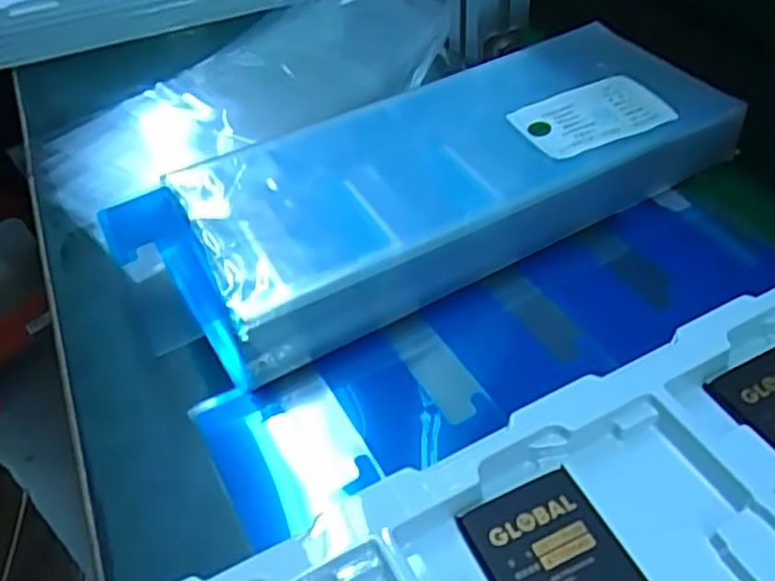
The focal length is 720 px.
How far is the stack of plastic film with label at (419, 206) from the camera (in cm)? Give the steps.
Endpoints: (212, 346), (732, 96)
Physical span ≈ 32.0 cm
Span in the image = sqrt((732 - 212)^2 + (346 - 96)^2) = 577 px
Distance = focal length * physical span / span in the image = 720 * 32.0 / 577 = 39.9 cm
